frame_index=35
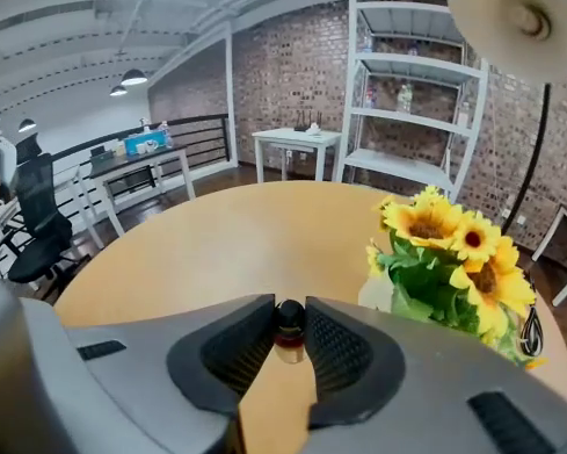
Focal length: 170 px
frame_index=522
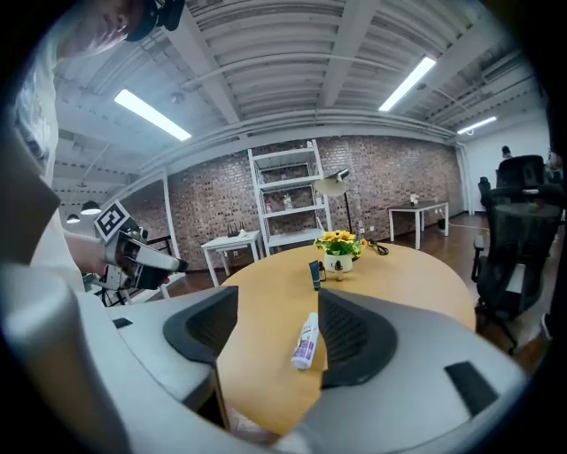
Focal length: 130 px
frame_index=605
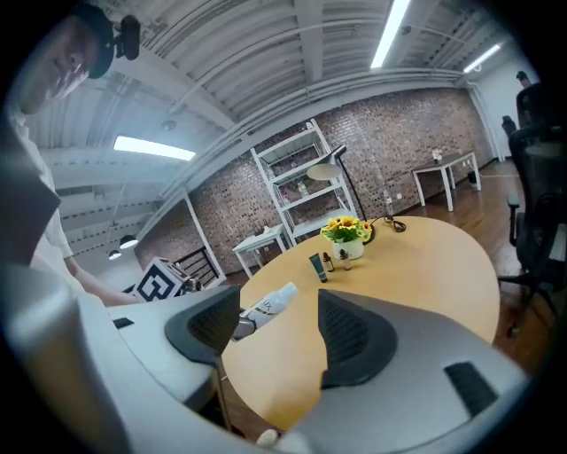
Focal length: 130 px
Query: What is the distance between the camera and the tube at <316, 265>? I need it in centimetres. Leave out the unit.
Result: 44.6
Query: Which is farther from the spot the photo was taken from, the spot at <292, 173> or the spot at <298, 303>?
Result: spot at <292, 173>
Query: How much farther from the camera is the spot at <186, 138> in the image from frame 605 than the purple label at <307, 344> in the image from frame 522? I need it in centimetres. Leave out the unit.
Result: 181.3
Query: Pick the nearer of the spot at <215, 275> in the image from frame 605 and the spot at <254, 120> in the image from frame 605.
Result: spot at <254, 120> in the image from frame 605
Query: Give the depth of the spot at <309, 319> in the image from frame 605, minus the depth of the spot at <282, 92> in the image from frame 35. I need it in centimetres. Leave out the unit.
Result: -169.6
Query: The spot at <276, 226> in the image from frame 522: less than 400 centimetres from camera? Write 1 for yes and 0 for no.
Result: 1
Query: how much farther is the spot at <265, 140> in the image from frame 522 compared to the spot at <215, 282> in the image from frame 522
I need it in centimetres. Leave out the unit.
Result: 52.0
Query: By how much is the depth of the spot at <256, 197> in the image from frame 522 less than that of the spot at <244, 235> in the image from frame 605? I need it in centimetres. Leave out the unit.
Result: 106.5
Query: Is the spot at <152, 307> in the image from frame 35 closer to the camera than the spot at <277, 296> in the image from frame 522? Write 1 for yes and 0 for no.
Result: 1
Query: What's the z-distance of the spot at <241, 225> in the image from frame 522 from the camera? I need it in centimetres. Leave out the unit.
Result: 260.6
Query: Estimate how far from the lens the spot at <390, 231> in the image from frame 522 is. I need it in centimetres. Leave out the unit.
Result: 245.7
